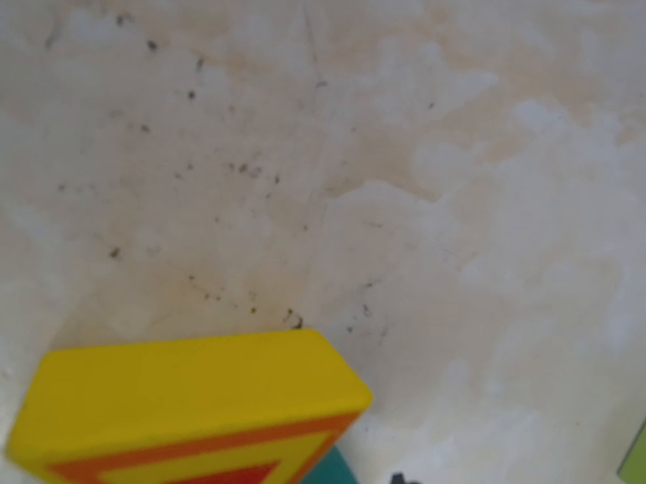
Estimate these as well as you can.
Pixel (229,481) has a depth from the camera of 6.4 centimeters.
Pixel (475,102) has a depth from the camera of 9.5 centimeters.
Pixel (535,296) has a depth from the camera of 11.6 centimeters.
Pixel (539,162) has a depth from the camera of 10.6 centimeters.
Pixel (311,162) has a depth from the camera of 8.4 centimeters.
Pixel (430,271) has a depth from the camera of 10.1 centimeters.
